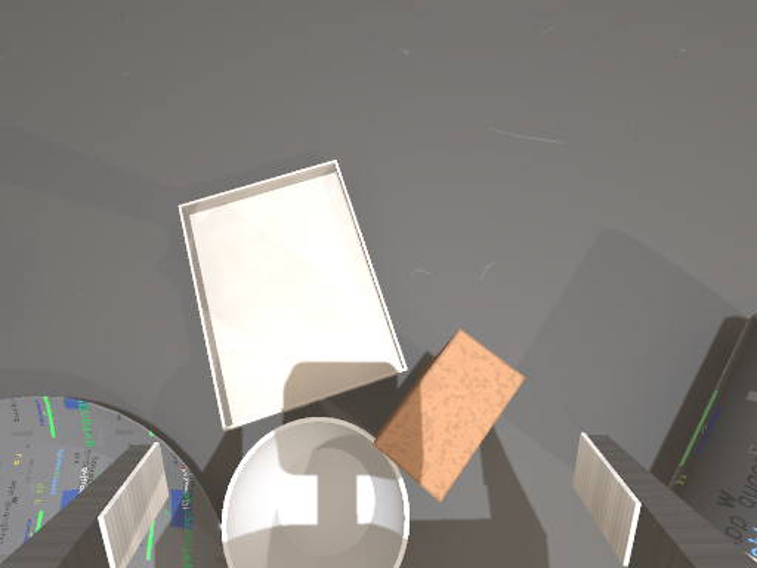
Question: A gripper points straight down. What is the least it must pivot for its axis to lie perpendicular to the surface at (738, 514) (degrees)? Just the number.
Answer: 49

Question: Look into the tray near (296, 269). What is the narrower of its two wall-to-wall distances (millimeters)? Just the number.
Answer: 97

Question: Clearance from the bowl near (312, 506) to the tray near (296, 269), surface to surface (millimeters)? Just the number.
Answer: 15

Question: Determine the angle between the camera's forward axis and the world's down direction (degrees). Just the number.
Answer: 17

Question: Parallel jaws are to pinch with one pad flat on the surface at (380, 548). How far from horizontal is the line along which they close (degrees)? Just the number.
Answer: 26

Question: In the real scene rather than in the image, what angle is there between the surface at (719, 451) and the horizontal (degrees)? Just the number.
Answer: 75

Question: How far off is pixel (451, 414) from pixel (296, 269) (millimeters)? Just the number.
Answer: 142

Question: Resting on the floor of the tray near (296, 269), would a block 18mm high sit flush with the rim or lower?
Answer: No.

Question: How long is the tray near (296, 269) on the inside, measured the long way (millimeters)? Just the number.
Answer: 133

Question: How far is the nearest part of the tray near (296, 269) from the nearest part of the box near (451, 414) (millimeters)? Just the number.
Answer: 7

